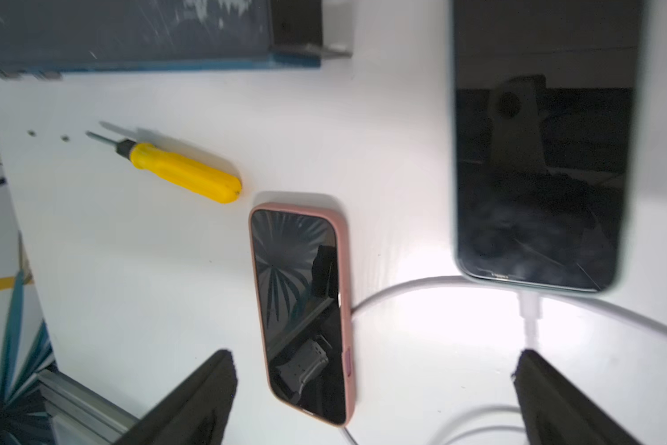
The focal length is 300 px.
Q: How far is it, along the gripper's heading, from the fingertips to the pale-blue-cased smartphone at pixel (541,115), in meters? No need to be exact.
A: 0.07
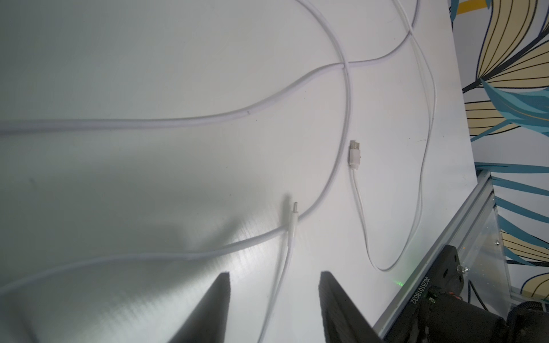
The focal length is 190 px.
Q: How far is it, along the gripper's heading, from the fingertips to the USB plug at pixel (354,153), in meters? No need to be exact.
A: 0.11
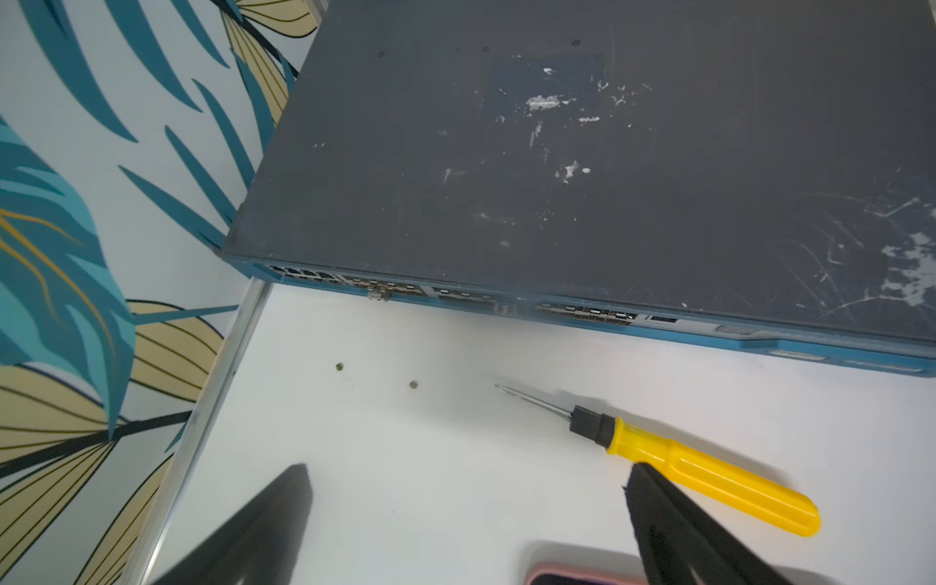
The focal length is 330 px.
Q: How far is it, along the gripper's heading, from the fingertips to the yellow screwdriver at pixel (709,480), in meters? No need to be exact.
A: 0.04
